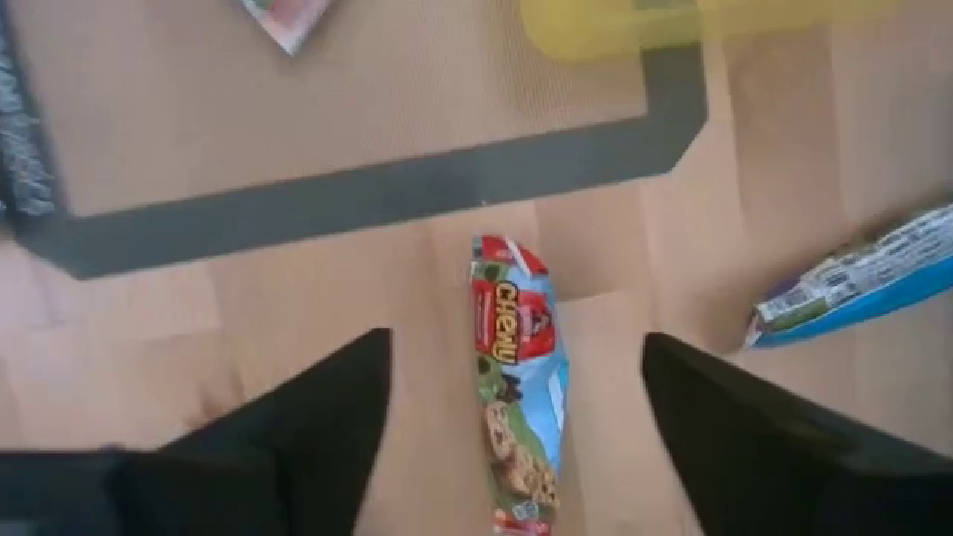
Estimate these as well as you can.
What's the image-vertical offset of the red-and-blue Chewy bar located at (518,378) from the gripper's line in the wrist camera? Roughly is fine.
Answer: The end-effector-frame vertical offset from the gripper line to the red-and-blue Chewy bar located at (518,378) comes out to 0.07 m down.
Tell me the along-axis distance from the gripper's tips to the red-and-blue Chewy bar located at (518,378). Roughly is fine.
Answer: The approach-axis offset between the TCP and the red-and-blue Chewy bar located at (518,378) is 0.09 m.
